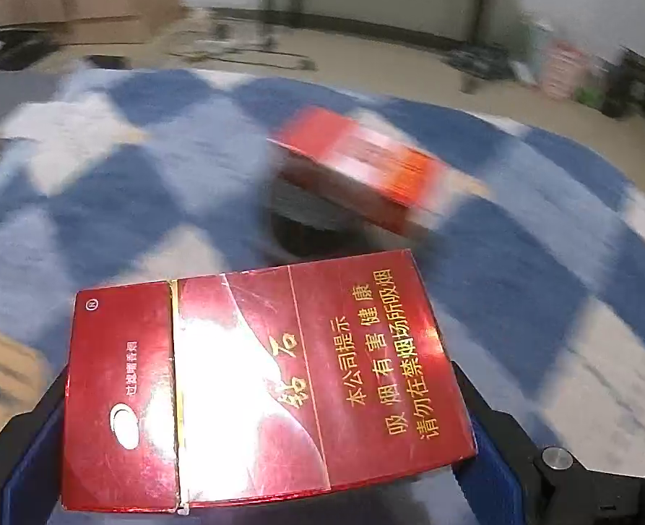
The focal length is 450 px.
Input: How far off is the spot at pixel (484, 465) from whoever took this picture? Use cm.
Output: 8.2 cm
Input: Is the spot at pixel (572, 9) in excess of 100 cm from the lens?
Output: yes
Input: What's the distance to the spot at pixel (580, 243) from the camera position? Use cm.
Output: 30.9 cm
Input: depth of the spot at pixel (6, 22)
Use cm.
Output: 162.1 cm
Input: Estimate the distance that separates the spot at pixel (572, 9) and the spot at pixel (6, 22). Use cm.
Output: 279.4 cm
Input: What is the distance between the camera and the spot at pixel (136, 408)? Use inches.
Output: 3.4 in
